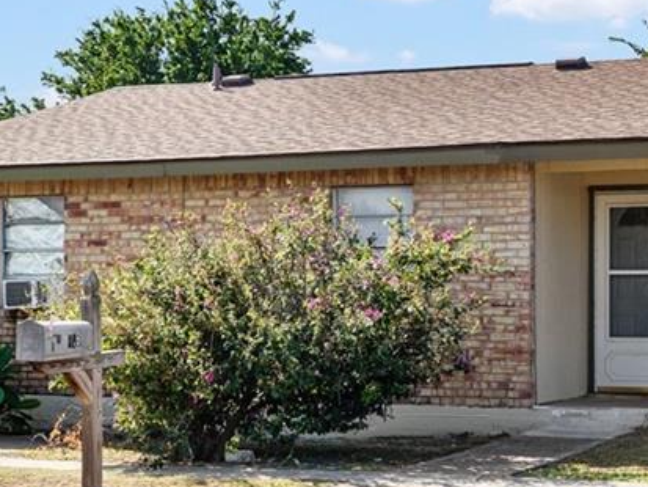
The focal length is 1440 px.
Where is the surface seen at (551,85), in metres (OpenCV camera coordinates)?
(2.73, -1.90, 17.22)

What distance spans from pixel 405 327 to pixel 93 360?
3.83 meters

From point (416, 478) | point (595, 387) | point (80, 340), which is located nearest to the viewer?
point (80, 340)

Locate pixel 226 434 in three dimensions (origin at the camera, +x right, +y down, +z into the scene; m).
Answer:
(-0.80, 1.58, 12.18)

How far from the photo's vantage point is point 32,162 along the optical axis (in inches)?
646

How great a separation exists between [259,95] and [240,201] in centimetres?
465

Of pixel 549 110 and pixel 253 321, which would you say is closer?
pixel 253 321

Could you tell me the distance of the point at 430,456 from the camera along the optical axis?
1239cm

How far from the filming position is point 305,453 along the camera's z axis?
41.3 feet

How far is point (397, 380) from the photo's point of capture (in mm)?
12128

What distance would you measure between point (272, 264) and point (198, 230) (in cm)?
334

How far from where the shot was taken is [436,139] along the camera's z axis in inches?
574

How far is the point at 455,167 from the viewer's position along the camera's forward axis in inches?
568

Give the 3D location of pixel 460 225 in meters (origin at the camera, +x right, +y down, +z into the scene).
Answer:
(1.37, -0.18, 14.42)

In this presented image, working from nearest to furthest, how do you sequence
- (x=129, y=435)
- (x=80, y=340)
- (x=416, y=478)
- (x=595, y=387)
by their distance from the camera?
(x=80, y=340) → (x=416, y=478) → (x=129, y=435) → (x=595, y=387)

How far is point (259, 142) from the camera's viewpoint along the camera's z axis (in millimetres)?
15829

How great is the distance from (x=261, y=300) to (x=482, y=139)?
333cm

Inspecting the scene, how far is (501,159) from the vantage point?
13.9 m

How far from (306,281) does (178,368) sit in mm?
1271

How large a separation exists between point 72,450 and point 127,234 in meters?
3.24

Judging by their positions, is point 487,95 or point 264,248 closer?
point 264,248

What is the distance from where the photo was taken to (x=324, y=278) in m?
12.2

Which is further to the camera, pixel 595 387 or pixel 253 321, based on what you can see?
pixel 595 387
